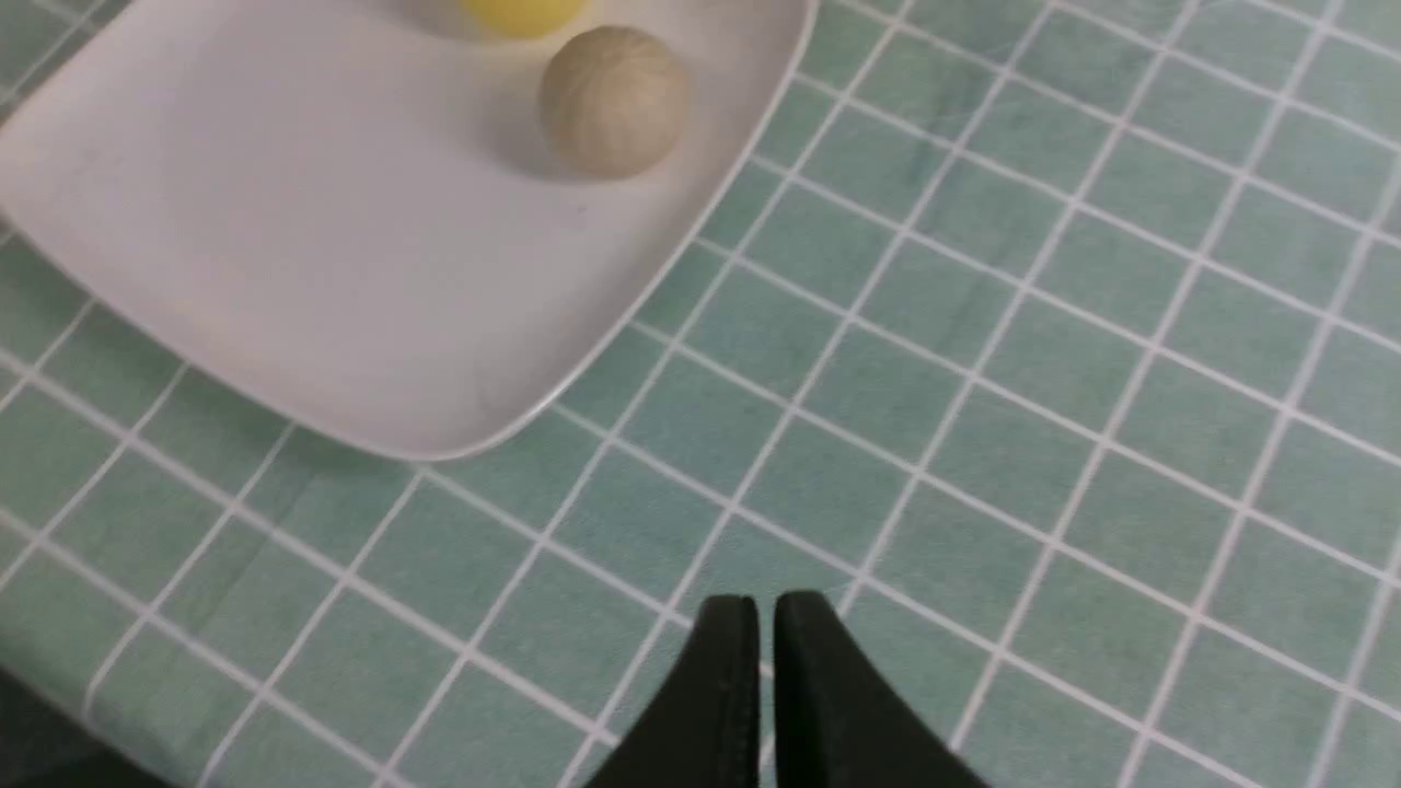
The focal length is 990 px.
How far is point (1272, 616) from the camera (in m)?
0.314
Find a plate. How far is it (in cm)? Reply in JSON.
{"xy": [327, 274], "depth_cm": 35.7}
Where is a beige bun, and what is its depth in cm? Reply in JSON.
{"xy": [614, 102], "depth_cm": 33.8}
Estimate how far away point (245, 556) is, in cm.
33.0
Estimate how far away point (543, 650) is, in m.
0.315
